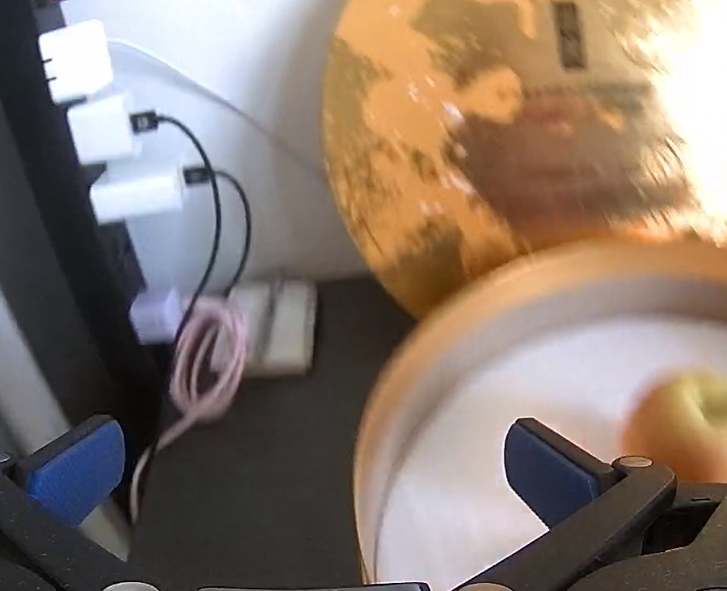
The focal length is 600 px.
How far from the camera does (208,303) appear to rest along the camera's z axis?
1.413 feet

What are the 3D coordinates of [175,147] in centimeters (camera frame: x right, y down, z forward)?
(-16.2, -12.8, 49.3)

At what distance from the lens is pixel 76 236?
16.45 inches

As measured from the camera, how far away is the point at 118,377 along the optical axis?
48.7 centimetres

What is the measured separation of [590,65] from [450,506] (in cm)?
30.7

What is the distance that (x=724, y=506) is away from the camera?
0.254ft

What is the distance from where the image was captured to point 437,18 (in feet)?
1.265

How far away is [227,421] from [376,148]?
0.711 ft

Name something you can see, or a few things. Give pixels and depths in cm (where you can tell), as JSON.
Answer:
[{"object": "pink cable", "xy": [204, 366]}, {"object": "round gold box", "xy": [463, 342]}, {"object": "blurred apple", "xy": [694, 431]}, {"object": "black power strip", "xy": [59, 99], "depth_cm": 36.1}]

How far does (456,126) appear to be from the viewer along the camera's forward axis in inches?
16.02

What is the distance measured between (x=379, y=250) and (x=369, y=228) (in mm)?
17

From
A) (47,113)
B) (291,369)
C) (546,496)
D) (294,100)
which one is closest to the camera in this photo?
(546,496)

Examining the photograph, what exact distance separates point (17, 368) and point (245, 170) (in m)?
0.256

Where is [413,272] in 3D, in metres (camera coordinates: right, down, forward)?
(0.036, -0.017, 0.425)

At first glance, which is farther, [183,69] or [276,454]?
[183,69]

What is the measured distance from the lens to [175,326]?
0.450 meters

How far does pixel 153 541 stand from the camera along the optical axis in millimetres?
324

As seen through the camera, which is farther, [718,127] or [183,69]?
[183,69]
